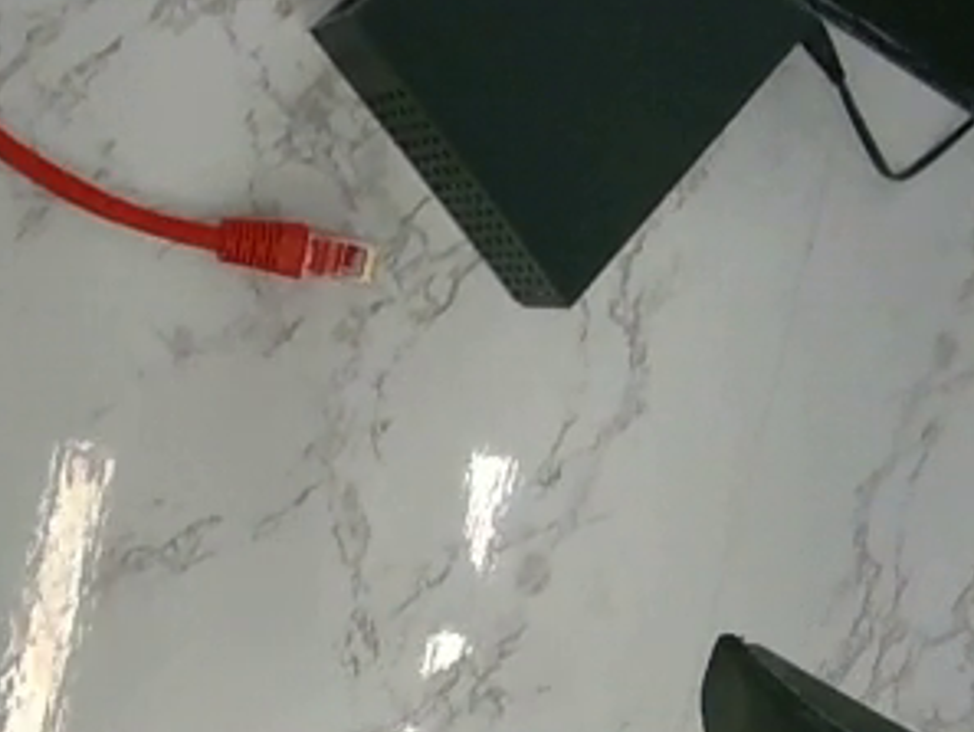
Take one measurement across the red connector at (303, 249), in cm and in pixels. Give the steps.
True size: about 4.2 cm
Edges: (214, 246), (371, 253)
Size in the image = sqrt((371 - 214)^2 + (253 - 246)^2) = 157 px
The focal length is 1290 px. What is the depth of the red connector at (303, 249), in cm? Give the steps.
Distance from the camera = focal length * true size / size in the image = 1290 * 4.2 / 157 = 34.5 cm
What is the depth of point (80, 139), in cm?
31.1
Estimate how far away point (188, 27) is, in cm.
31.9
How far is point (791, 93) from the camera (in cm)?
41.5
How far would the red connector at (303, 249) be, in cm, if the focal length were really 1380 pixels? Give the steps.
Distance from the camera = focal length * true size / size in the image = 1380 * 4.2 / 157 = 36.9 cm
